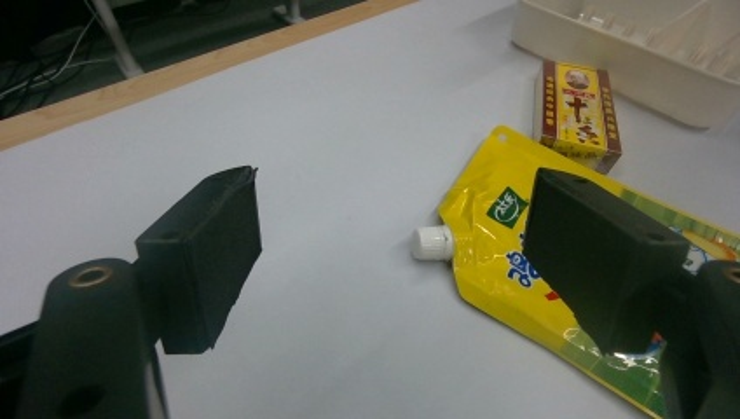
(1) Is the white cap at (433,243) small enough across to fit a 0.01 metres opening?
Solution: Nope
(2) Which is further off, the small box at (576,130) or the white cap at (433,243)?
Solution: The small box
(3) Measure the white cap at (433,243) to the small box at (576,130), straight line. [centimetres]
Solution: 16.3 centimetres
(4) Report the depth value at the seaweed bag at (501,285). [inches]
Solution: 8.7 inches
